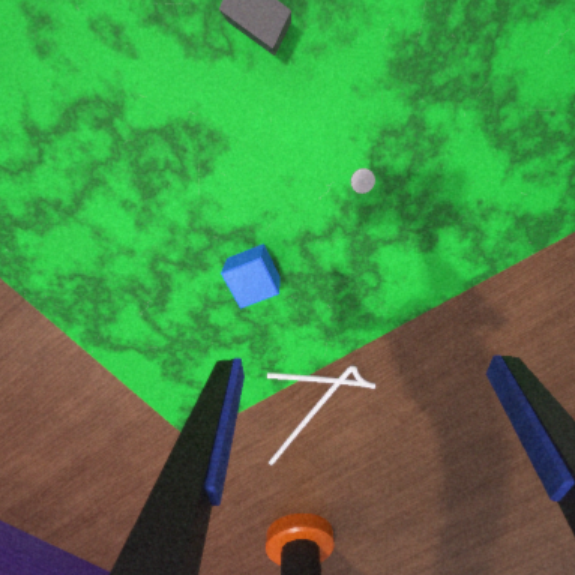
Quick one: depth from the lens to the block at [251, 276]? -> About 27.4 cm from the camera.
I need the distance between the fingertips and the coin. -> 20.4 cm in a straight line.
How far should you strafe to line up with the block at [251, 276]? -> About 6.3 cm to the left.
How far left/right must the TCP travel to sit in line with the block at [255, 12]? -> 4.7 cm to the left or so.
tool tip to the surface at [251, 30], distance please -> I'd put it at 20.7 cm.
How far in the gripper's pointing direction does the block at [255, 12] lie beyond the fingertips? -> The block at [255, 12] is 18.5 cm ahead.
